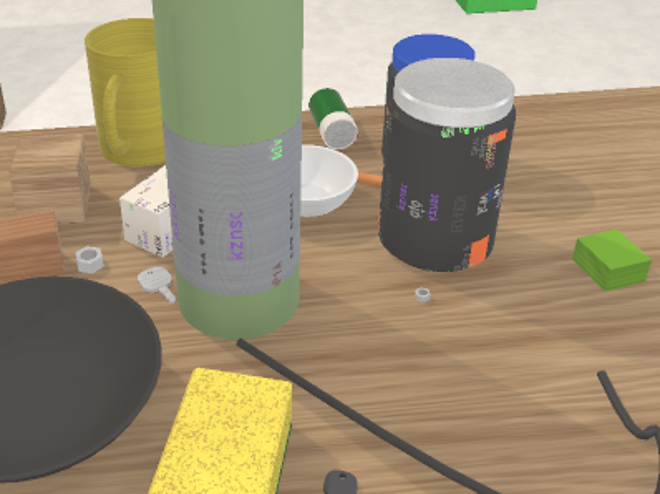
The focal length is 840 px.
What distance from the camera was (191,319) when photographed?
0.58m

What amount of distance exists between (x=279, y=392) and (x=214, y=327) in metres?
0.10

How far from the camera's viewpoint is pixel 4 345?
0.55m

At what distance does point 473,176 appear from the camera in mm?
585

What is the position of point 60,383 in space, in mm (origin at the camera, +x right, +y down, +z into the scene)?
(-173, 88, 531)

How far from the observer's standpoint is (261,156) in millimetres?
491

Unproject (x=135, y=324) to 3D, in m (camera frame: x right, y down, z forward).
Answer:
(-0.127, 0.050, 0.541)

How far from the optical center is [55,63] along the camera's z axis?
8.181ft

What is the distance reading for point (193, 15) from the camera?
1.423ft

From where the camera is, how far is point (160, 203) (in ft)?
2.05

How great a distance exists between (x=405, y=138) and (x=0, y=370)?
0.31 metres

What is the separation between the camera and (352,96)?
236.7cm

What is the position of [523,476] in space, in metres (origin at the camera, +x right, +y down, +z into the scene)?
(0.106, 0.128, 0.504)

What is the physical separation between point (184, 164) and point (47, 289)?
14.5cm

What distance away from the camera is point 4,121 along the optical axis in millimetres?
2202

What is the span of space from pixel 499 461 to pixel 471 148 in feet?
0.65
